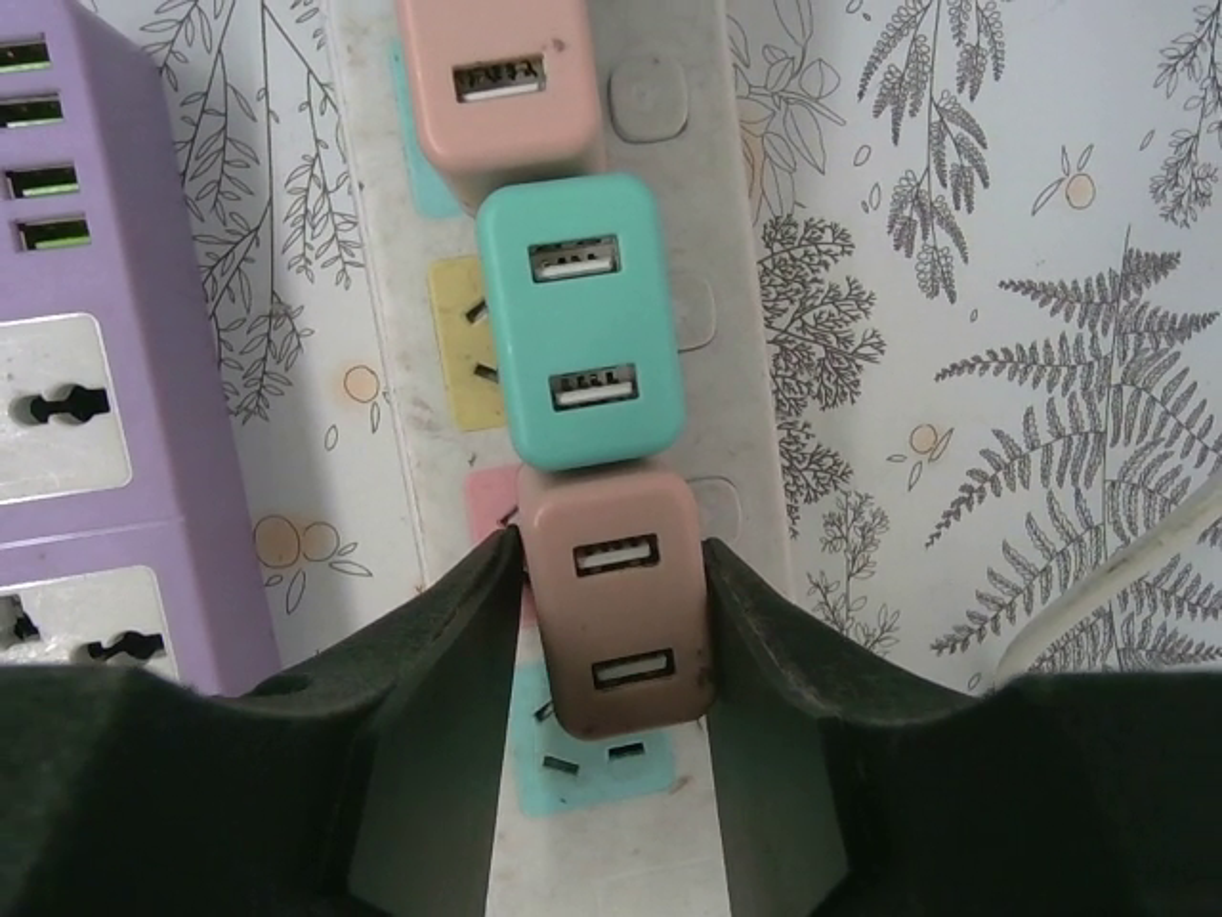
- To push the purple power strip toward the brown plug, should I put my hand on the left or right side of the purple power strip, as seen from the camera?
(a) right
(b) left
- b
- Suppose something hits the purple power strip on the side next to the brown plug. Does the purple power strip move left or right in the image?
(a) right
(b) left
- b
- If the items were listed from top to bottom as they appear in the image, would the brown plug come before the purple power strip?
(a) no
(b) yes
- a
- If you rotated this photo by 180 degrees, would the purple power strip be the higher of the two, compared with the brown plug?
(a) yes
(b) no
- b
